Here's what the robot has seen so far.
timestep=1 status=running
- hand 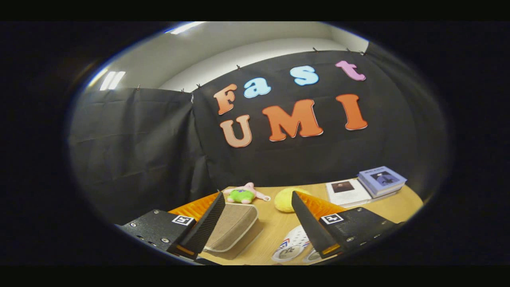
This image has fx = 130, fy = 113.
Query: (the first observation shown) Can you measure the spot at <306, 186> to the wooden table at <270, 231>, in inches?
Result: About 14.6 inches.
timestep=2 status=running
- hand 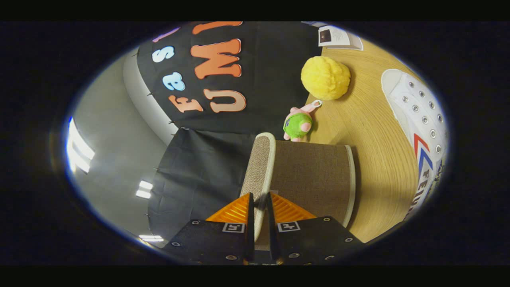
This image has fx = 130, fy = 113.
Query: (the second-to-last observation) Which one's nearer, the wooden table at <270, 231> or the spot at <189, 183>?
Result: The wooden table at <270, 231> is the nearer one.
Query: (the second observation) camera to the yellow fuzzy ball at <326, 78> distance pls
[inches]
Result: About 8.0 inches from the camera.
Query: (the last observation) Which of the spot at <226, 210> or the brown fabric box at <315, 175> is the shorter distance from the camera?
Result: Pretty sure it's the spot at <226, 210>.
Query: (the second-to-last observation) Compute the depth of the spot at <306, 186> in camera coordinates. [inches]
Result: Roughly 27.0 inches from the viewpoint.
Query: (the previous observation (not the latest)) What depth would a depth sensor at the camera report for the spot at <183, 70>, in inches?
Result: It's about 50.8 inches away.
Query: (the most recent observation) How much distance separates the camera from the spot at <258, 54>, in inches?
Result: 18.2 inches, roughly.
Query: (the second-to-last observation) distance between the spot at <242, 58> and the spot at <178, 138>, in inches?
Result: Roughly 39.8 inches in a straight line.
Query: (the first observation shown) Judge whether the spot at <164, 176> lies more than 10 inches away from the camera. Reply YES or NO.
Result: YES
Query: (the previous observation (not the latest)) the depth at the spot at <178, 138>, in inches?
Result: Roughly 39.2 inches.
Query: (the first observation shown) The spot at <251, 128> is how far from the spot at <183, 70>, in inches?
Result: Just about 61.6 inches.
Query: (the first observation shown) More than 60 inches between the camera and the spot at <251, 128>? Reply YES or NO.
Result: NO
